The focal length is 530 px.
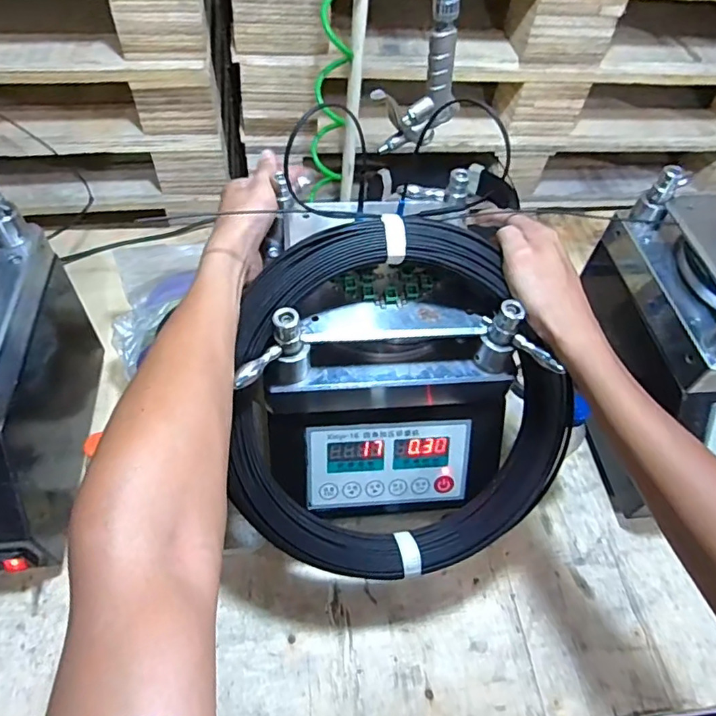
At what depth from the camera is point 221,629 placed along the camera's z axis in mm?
535

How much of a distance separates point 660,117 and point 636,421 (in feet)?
3.279

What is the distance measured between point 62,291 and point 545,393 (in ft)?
1.972

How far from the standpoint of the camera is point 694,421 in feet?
1.736

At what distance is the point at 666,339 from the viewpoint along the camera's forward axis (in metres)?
0.535

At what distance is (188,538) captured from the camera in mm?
262

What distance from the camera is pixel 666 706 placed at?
0.523m

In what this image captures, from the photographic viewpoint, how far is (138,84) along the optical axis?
2.708ft

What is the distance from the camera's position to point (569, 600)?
583mm

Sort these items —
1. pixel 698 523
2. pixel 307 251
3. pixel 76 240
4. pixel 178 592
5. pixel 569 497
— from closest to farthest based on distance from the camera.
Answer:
1. pixel 178 592
2. pixel 698 523
3. pixel 307 251
4. pixel 569 497
5. pixel 76 240

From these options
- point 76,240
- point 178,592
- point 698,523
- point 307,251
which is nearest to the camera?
point 178,592

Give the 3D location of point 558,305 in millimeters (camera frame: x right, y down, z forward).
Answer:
(150, -39, 402)

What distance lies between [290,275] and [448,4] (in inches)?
11.68

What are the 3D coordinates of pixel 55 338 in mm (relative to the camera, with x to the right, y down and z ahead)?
(-371, -24, 641)

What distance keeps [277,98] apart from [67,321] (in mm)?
474

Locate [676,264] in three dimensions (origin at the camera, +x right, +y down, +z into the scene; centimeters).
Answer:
(32.6, -9.6, 55.3)

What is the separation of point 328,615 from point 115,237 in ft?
2.325

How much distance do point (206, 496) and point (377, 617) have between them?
348mm

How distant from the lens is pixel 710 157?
107.8 cm

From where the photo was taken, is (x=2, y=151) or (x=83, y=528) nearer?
(x=83, y=528)

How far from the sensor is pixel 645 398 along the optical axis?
37.2 centimetres

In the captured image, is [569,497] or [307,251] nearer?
[307,251]

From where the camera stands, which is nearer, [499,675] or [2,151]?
[499,675]
